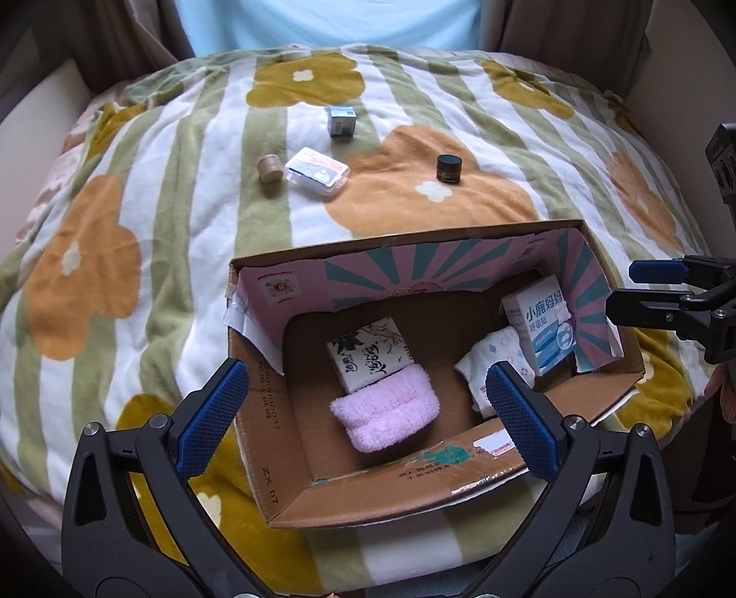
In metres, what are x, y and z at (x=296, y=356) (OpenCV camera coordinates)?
(-0.065, 0.066, 0.241)

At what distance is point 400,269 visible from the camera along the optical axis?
0.23 meters

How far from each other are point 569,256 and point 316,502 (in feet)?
1.03

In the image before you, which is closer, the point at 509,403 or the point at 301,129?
the point at 509,403

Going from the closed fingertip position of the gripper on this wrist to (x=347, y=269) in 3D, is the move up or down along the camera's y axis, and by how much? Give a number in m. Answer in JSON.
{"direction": "up", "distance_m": 0.044}

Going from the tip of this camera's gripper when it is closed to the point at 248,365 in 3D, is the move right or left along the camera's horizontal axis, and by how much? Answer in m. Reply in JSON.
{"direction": "left", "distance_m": 0.077}

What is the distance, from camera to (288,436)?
0.19m

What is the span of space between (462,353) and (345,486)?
0.521ft

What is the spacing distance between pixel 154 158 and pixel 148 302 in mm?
229

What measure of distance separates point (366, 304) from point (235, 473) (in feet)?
0.67

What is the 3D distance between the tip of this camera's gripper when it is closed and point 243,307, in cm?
9.5

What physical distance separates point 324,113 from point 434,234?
357 mm

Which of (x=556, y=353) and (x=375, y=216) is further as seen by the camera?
(x=375, y=216)

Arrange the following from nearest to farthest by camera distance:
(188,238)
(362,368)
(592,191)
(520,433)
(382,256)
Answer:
(520,433)
(382,256)
(362,368)
(188,238)
(592,191)

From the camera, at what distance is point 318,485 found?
0.18 metres

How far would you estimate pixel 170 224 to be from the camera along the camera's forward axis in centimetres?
29.9

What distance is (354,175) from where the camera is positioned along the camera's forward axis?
379 mm

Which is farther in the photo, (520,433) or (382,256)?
(382,256)

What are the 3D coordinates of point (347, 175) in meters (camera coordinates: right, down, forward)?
(-0.029, -0.146, 0.367)

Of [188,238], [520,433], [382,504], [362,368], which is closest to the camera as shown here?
[520,433]

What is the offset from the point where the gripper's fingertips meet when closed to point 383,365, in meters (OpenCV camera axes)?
(0.012, 0.035, 0.098)

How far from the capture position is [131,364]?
0.781 ft

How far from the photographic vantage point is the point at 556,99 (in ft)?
1.71

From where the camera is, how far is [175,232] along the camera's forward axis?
0.978 ft

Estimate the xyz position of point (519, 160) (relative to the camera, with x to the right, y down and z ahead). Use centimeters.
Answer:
(24.4, -19.7, 38.2)

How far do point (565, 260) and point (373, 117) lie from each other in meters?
0.36

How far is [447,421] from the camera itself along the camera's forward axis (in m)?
0.22
